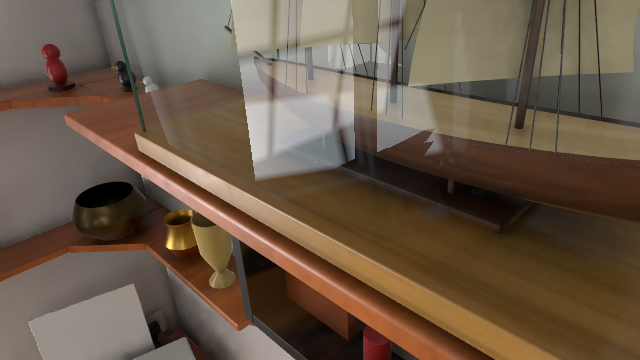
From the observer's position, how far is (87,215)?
0.91m

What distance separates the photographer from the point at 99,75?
0.94 meters

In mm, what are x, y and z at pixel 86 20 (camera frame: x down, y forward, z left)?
(-346, 950, 506)

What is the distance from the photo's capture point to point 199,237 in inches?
29.68

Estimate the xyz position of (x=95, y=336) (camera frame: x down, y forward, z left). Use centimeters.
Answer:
(37.9, 106.1, 54.3)

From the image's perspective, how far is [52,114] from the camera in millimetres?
958

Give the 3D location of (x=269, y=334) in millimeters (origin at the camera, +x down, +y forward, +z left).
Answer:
(226, 641, 74)

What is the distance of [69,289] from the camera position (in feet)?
3.61

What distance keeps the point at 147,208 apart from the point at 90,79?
33.2cm

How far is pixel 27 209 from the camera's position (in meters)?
0.98

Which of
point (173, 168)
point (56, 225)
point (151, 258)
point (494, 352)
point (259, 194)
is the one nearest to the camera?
point (494, 352)

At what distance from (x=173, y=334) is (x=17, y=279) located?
0.48 metres

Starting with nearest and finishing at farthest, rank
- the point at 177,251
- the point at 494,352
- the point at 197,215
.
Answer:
the point at 494,352 → the point at 197,215 → the point at 177,251

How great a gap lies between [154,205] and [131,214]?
0.520 feet

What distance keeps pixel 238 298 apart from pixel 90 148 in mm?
550

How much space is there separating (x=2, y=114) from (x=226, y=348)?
75.1 centimetres

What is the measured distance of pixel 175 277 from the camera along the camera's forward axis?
1256mm

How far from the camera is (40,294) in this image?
41.54 inches

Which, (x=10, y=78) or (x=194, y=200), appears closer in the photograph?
(x=194, y=200)

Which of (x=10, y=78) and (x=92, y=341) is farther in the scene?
(x=92, y=341)

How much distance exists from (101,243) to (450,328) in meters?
0.92

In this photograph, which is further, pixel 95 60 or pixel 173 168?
pixel 95 60

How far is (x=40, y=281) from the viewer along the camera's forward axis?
1046mm
